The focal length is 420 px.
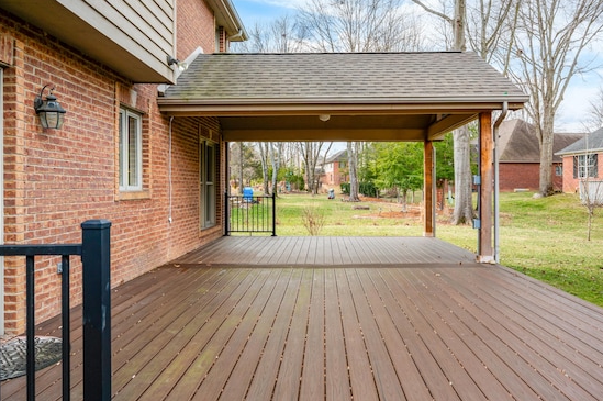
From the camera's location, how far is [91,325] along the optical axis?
4.93ft

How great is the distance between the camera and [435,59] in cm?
823

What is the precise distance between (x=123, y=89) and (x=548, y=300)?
5772 millimetres

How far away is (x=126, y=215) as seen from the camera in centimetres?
540

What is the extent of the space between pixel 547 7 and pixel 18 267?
932 inches

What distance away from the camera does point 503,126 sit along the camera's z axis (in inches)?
1318

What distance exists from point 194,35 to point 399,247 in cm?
595

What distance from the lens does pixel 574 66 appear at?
66.7 feet

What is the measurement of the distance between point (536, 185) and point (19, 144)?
32248 millimetres

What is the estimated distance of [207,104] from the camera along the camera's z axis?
6.44 metres

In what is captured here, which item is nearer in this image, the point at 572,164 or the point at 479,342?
the point at 479,342

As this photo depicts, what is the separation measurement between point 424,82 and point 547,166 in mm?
18124

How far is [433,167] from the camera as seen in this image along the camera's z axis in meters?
9.58

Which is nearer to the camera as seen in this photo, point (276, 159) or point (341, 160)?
point (276, 159)

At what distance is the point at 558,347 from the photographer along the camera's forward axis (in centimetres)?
319

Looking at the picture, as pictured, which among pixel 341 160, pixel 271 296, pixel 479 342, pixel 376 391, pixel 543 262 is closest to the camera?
pixel 376 391

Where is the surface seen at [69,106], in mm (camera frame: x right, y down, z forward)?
(-2388, -975, 4324)

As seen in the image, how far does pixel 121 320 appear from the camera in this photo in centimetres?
382

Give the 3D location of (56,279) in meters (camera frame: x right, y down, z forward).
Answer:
(-2.37, 0.76, 4.07)

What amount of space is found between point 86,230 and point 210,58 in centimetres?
767

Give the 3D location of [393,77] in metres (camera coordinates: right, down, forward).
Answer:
(1.62, -2.16, 7.25)

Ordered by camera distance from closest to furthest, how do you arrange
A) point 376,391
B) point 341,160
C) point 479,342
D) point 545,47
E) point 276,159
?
point 376,391 → point 479,342 → point 545,47 → point 276,159 → point 341,160

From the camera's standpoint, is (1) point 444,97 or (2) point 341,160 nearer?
(1) point 444,97
